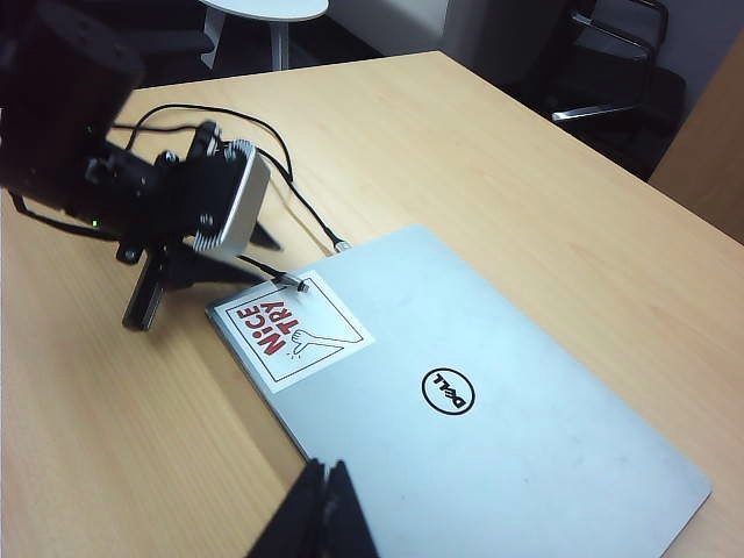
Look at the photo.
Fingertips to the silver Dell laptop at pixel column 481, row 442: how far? Approximately 11 inches.
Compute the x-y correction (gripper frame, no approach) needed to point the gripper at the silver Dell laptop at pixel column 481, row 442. 3 inches to the right and 8 inches down.
